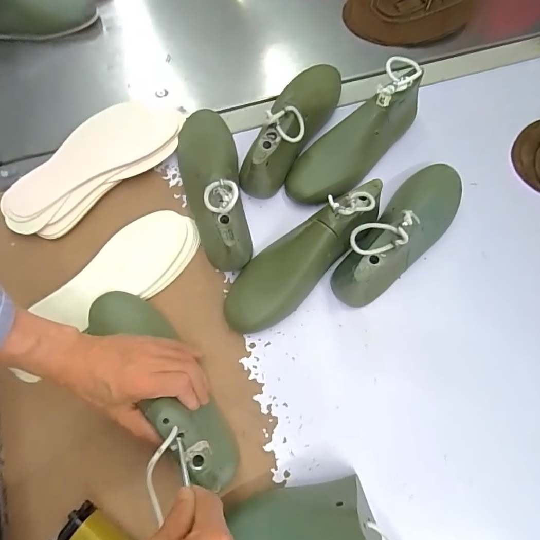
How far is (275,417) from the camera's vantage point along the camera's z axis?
0.43 metres

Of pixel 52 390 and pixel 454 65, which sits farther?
pixel 454 65

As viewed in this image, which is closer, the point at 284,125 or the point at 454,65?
the point at 284,125

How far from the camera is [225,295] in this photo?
1.565 feet

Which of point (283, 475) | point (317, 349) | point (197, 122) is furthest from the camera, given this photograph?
point (197, 122)

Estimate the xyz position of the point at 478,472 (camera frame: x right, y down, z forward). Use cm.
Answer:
(24.8, 24.2, 44.1)

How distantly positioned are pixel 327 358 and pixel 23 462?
359 millimetres

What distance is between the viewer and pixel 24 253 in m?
0.49

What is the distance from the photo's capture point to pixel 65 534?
0.35m

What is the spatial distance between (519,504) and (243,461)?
1.101 ft

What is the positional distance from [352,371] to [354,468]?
0.10 meters

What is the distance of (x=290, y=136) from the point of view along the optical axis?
472 mm

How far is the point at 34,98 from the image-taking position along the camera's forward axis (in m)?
0.63

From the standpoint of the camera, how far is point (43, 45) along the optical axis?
2.049ft

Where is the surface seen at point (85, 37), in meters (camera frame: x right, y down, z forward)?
(-0.316, -0.398, 0.634)

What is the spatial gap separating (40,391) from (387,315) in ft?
1.39

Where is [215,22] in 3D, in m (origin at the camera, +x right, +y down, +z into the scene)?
(-0.103, -0.468, 0.702)

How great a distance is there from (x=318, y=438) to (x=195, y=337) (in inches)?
7.40

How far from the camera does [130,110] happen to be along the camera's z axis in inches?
22.22

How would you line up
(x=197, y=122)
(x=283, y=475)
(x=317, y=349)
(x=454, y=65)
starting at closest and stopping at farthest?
(x=283, y=475), (x=317, y=349), (x=197, y=122), (x=454, y=65)

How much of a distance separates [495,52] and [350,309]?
1.610 feet

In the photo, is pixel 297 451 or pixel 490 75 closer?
pixel 297 451

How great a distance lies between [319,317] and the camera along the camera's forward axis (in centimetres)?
47.2
